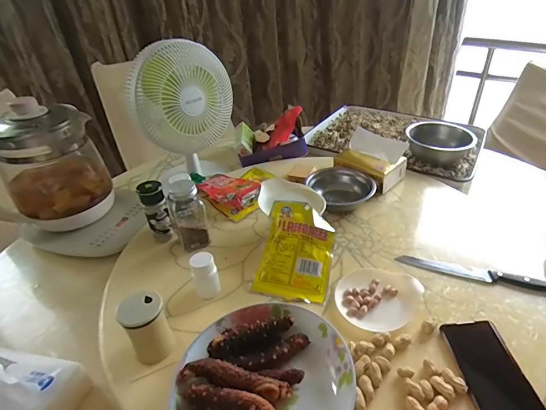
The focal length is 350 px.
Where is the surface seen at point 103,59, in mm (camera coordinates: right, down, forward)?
(-575, -501, 1272)

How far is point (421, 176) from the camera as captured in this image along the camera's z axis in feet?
2.524

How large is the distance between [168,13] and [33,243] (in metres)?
1.050

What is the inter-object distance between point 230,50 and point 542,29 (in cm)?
122.6

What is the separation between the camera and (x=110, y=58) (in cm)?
129.1

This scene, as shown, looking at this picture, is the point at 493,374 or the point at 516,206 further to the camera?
the point at 516,206

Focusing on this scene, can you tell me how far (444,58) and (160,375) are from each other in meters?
1.436

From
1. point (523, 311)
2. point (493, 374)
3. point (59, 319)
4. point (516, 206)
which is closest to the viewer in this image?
point (493, 374)

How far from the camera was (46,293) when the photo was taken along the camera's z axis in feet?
2.010

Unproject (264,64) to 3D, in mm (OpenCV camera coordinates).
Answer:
(-32, -614, 1538)

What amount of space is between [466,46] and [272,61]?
811 millimetres

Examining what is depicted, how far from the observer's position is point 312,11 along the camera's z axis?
143.3cm

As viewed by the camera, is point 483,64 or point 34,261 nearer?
point 34,261

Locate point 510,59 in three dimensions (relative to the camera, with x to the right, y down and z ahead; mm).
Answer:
(970, -594, 1325)

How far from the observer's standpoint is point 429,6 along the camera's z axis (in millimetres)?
1211

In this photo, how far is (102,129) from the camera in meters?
1.443

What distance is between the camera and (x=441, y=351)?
1.406 feet

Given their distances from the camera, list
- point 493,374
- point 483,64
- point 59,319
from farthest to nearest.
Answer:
point 483,64 > point 59,319 > point 493,374

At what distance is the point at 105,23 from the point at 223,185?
0.942 m

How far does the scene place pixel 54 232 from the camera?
685mm

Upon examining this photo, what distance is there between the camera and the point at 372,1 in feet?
4.409

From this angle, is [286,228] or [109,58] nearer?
[286,228]

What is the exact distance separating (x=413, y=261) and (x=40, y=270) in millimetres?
630
